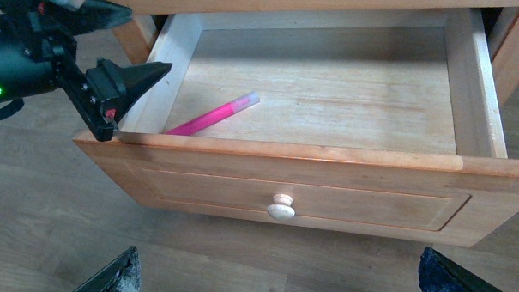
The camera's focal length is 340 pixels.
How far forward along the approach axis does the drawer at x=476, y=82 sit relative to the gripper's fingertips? Roughly 23.5 cm ahead of the tips.
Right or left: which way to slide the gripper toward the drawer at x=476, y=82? Going by the photo, right.
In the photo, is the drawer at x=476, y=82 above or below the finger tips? The drawer at x=476, y=82 appears above the finger tips in the photo.
